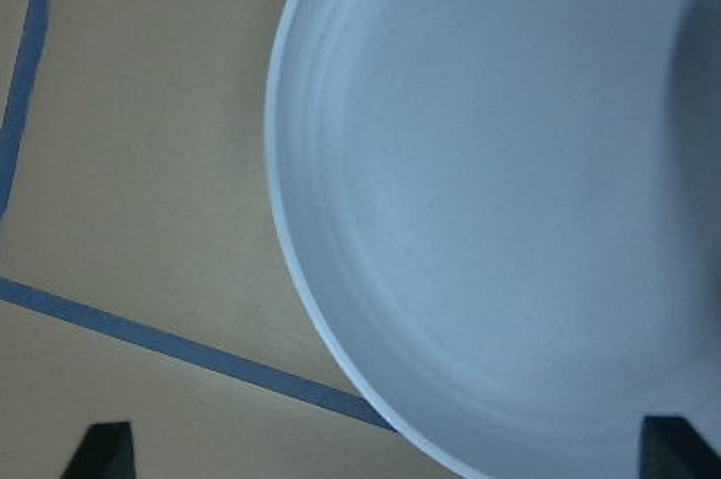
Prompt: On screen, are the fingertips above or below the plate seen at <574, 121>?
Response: Below.

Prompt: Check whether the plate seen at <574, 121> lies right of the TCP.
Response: Yes.

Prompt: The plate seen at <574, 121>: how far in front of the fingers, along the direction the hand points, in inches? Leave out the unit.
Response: 5.4

